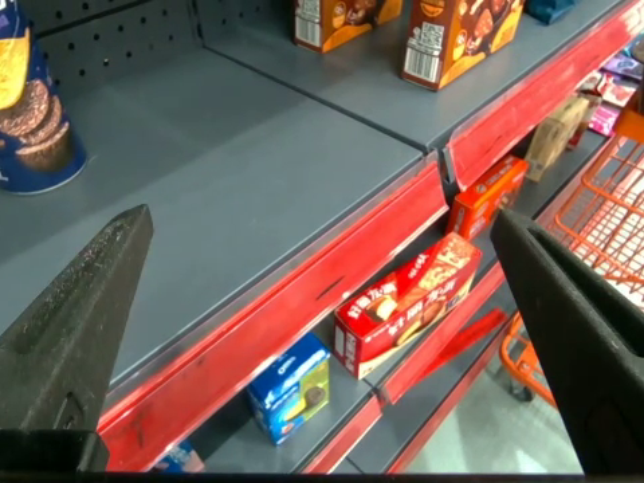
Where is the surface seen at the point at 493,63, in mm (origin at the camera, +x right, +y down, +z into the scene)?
(154, -161, 414)

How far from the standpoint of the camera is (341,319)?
59.4 cm

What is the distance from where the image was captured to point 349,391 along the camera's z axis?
23.45 inches

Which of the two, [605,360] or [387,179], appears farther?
[387,179]

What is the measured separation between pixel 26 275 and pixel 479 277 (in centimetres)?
67.2

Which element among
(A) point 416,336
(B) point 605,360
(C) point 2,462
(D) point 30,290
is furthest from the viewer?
(A) point 416,336

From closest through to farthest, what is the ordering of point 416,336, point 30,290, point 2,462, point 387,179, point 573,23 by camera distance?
point 2,462 → point 30,290 → point 387,179 → point 573,23 → point 416,336

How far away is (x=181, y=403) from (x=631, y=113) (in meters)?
0.64

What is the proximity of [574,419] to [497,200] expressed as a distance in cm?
77.4

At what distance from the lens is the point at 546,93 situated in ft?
1.39

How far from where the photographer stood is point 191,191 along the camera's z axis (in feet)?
0.96

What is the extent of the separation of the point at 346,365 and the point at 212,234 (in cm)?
41.6

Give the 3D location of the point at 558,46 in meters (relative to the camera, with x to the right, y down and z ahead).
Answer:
(0.226, -0.187, 0.443)

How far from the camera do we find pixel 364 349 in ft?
1.91

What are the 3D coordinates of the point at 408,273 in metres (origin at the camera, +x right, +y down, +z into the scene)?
(0.121, 0.044, 0.642)

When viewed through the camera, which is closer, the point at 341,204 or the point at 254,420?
the point at 341,204

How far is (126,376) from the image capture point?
0.20 metres

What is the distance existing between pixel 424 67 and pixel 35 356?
1.219 feet

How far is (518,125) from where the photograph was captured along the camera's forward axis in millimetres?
393

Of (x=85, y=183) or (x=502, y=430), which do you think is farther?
(x=502, y=430)

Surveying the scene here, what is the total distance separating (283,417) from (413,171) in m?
0.35

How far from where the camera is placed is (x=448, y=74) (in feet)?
1.24

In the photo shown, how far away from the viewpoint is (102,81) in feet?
1.29
